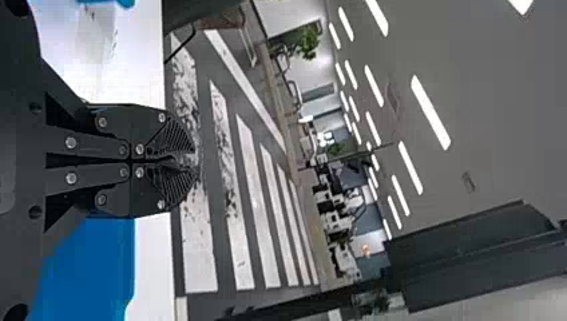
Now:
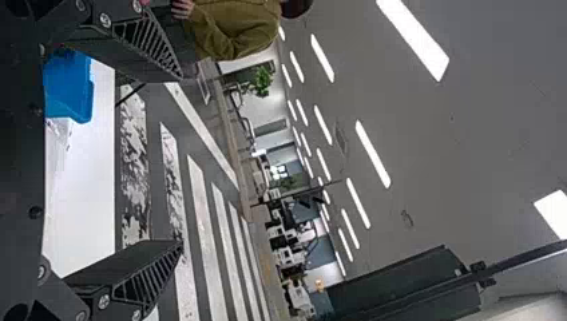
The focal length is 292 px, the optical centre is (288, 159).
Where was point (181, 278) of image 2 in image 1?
[234, 232]
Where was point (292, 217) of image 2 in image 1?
[339, 183]
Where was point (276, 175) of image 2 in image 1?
[322, 142]
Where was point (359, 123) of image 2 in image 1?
[415, 78]
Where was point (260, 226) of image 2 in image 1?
[307, 190]
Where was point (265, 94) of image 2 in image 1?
[312, 56]
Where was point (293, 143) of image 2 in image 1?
[340, 109]
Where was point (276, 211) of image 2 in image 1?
[323, 177]
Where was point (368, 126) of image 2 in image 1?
[426, 82]
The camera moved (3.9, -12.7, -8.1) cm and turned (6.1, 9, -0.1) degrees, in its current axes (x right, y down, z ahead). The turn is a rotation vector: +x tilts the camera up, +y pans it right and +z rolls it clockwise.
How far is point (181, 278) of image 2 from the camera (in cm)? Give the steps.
Same point in image 1: (234, 232)
Lens distortion: small
With the camera's turn undone = (234, 232) rotated by (-6.1, -9, 0.1) degrees = (182, 270)
Shift in y = 270 - 278 = -8 px, too small to triangulate
Depth: about 255.1 cm
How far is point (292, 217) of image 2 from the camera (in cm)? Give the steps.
Same point in image 1: (339, 183)
Lens distortion: small
With the camera's turn undone = (339, 183) rotated by (-6.1, -9, 0.1) degrees = (293, 214)
Shift in y = 214 - 217 = -3 px, too small to triangulate
Depth: about 1013.6 cm
